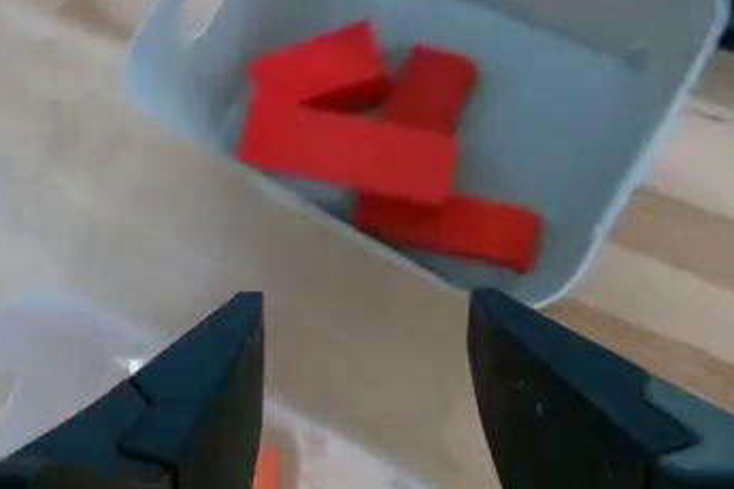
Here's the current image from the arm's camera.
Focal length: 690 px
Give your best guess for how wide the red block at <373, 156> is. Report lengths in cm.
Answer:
The width of the red block at <373, 156> is 2.9 cm.
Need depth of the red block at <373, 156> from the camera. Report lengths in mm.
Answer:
Seen from the camera, the red block at <373, 156> lies at a depth of 290 mm.
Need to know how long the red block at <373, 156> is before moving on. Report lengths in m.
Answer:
Physically, the red block at <373, 156> is about 0.091 m in length.
